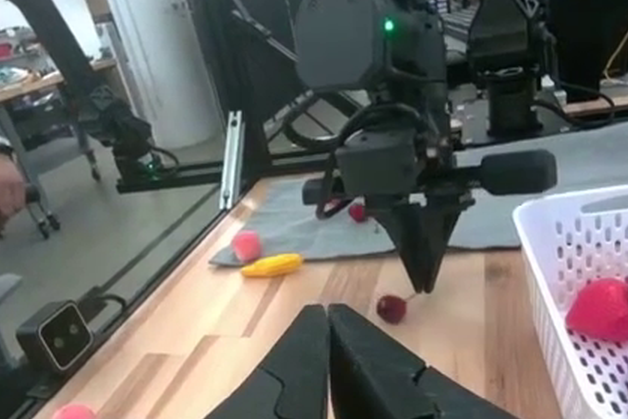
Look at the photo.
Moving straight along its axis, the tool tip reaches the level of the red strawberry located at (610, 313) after 0.157 meters.
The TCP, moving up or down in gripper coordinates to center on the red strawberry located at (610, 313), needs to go 0.086 meters down.
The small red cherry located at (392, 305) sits 0.277 meters from the gripper's fingertips.
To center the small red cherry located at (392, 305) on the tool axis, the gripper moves 0.076 meters right and 0.123 meters down.
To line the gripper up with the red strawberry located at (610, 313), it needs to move 0.185 meters right.
